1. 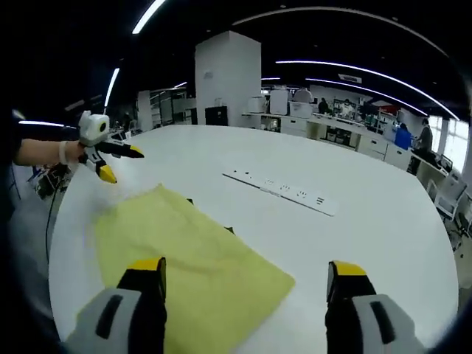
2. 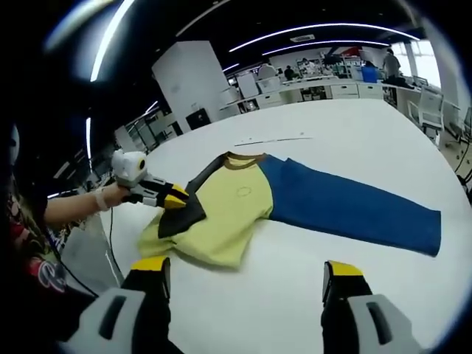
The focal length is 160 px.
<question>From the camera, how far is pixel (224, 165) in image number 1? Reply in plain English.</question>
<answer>That's 46.9 centimeters.</answer>
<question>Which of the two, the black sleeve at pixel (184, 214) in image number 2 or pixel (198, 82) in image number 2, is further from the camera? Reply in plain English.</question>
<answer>Pixel (198, 82) in image number 2 sits farther back.</answer>
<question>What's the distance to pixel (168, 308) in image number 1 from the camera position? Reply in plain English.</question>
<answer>Close to 12.3 centimeters.</answer>
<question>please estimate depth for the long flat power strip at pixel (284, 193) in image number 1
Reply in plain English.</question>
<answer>Roughly 33.3 centimeters from the viewpoint.</answer>
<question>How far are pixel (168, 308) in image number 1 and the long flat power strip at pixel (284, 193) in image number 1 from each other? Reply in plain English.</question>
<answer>Just about 30.1 centimeters.</answer>
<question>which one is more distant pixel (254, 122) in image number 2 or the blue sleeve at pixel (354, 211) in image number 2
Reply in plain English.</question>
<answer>I think pixel (254, 122) in image number 2.</answer>
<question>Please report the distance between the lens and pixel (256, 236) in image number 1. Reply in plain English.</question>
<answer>Approximately 23.2 centimeters.</answer>
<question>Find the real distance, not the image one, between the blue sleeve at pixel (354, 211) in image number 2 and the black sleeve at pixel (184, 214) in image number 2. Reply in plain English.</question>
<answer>Straight line: 31.2 centimeters.</answer>
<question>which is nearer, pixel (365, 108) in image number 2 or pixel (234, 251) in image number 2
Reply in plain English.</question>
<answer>Pixel (234, 251) in image number 2 is closer.</answer>
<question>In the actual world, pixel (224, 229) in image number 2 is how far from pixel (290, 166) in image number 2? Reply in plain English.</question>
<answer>Roughly 19.1 centimeters in a straight line.</answer>
